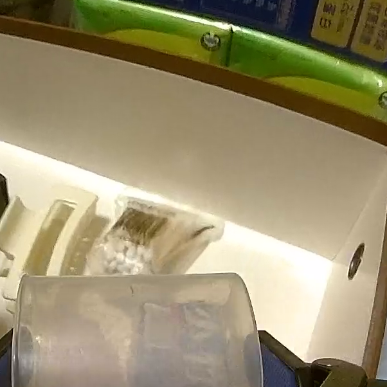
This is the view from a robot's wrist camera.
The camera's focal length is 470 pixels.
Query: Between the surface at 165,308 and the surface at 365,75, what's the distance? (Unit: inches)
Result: 9.8 in
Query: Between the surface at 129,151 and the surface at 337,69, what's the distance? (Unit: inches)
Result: 6.1 in
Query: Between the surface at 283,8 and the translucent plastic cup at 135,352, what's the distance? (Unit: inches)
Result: 10.2 in
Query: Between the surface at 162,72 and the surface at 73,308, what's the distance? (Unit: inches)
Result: 6.7 in
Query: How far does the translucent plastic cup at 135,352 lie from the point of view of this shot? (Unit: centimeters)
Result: 11.8 cm
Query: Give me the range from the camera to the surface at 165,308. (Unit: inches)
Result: 5.0 in
